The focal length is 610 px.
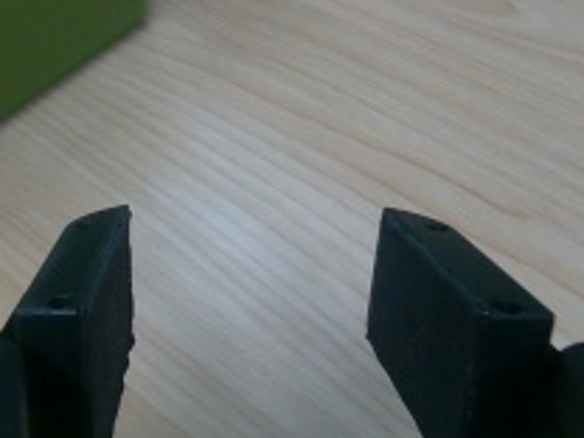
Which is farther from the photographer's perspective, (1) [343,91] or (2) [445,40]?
(2) [445,40]

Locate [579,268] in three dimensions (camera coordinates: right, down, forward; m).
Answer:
(0.083, 0.015, 0.194)

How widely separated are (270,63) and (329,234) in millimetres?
82

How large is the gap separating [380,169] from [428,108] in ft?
0.118

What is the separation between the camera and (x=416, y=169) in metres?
0.212

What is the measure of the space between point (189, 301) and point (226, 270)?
1.5 centimetres

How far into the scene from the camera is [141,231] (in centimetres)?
18.7

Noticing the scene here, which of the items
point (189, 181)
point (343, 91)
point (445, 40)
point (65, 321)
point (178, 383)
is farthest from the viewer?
point (445, 40)

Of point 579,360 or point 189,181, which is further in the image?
point 189,181

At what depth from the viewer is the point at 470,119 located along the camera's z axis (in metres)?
0.229

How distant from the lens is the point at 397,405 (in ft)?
0.534

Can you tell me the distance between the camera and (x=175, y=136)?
0.213 m

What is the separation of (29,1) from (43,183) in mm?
60

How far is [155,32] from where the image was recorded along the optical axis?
246 millimetres

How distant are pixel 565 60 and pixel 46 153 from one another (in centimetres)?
19.7

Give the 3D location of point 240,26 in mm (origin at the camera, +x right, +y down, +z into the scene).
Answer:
(-22, -79, 251)

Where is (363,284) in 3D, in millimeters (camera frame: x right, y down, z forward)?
(20, 19, 183)

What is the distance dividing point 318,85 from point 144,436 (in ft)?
0.466

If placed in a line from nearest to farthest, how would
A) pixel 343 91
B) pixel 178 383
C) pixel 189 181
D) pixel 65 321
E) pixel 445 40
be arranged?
pixel 65 321, pixel 178 383, pixel 189 181, pixel 343 91, pixel 445 40

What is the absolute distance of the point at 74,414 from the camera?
0.233ft

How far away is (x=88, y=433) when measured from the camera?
0.235 feet

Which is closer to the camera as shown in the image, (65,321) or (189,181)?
(65,321)

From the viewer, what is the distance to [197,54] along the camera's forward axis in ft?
0.785
